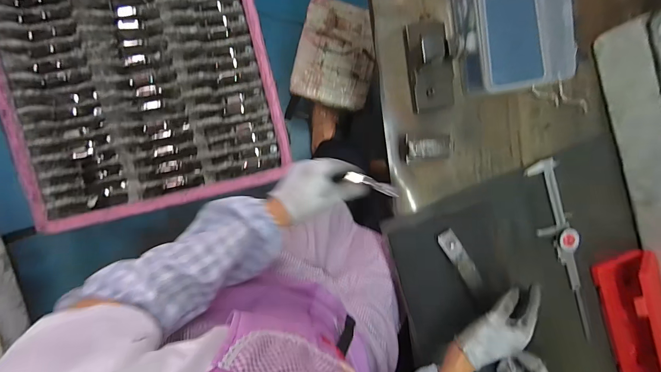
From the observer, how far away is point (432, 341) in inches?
21.31

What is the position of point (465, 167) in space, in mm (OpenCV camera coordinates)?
(225, -31, 532)

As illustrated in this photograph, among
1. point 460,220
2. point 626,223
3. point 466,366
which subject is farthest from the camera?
point 626,223

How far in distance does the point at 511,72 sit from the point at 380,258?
1.243 ft

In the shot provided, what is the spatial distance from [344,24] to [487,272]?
0.726 meters

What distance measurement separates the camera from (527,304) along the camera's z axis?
0.460 meters

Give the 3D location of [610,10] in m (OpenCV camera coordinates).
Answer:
(0.485, -0.304, 0.554)

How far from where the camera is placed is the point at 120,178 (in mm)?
731

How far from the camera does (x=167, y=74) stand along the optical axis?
72.4cm

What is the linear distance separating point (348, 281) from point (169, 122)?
53.1 cm

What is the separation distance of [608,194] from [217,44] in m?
0.873

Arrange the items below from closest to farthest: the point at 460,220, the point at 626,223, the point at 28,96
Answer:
1. the point at 460,220
2. the point at 626,223
3. the point at 28,96

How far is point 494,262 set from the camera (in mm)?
551

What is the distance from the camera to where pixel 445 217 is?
541 millimetres

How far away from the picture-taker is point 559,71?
0.448 meters

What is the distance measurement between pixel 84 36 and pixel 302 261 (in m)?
0.658

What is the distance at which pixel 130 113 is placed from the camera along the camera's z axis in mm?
713

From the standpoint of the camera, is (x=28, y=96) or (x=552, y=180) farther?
(x=28, y=96)

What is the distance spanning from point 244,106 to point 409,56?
1.355 ft

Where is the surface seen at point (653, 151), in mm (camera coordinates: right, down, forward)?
(516, -56, 512)

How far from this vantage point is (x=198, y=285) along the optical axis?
407 millimetres

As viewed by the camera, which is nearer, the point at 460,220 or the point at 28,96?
the point at 460,220

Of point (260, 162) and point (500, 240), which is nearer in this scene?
point (500, 240)
